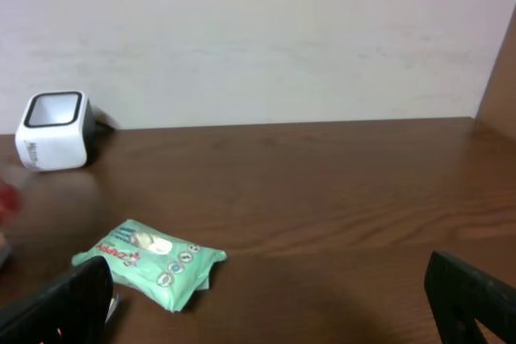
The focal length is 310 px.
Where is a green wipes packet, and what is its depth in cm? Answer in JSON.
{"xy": [151, 260], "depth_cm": 26.9}
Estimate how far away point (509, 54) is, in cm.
53.3
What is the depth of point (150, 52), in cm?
50.9
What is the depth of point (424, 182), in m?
0.42
